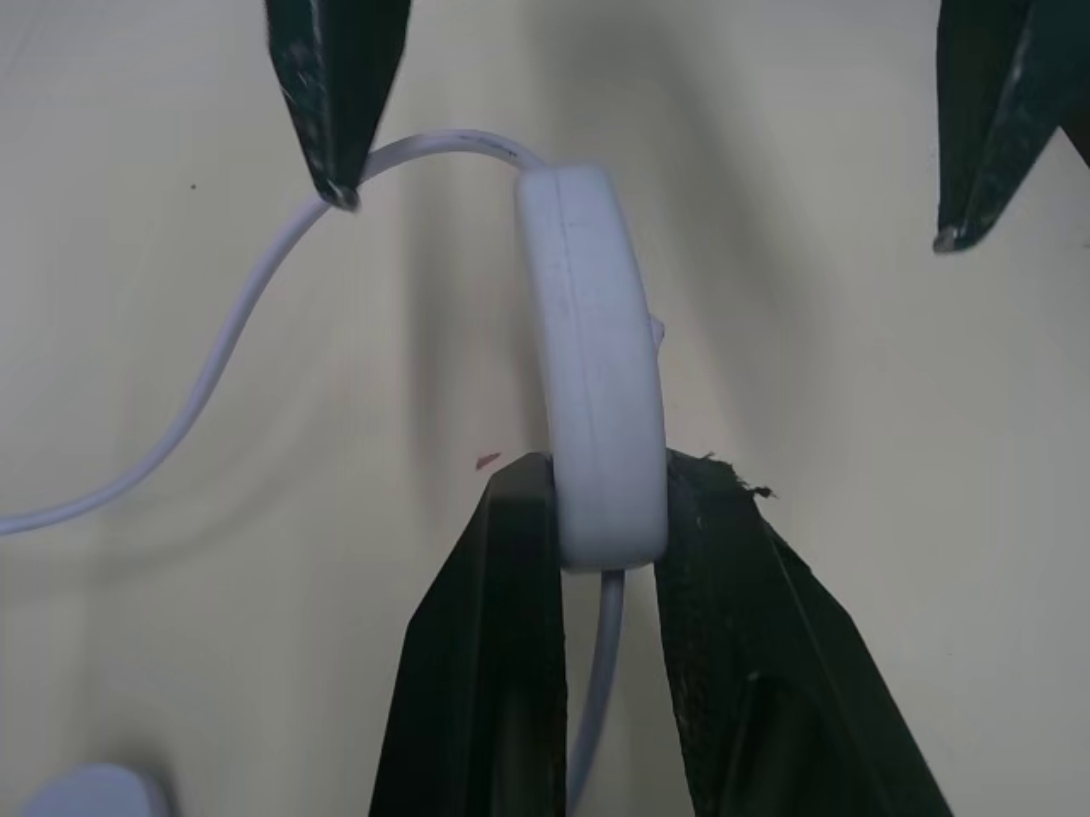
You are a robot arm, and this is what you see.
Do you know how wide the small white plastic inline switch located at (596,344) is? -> Roughly 1.3 cm
